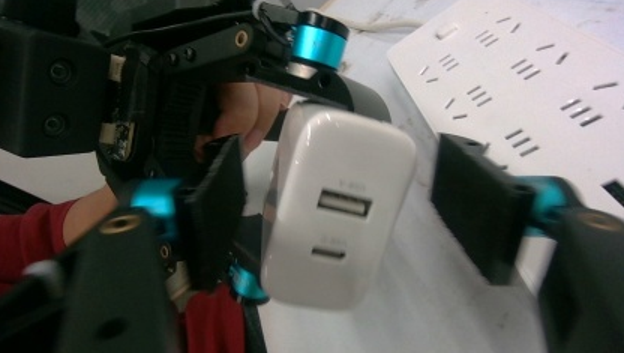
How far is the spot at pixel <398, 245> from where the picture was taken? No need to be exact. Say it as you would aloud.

Eight inches

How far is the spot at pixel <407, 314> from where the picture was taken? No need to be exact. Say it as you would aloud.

Seven inches

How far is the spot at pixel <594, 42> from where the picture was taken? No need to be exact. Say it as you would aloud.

Six inches

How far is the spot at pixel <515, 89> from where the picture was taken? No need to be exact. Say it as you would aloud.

Seven inches

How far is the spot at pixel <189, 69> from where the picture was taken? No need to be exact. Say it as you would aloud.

Five inches

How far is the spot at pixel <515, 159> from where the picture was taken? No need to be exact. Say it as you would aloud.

Six inches

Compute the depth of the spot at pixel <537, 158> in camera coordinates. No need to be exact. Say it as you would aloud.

Six inches

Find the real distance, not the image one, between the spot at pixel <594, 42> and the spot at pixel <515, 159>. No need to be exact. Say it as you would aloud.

Three inches

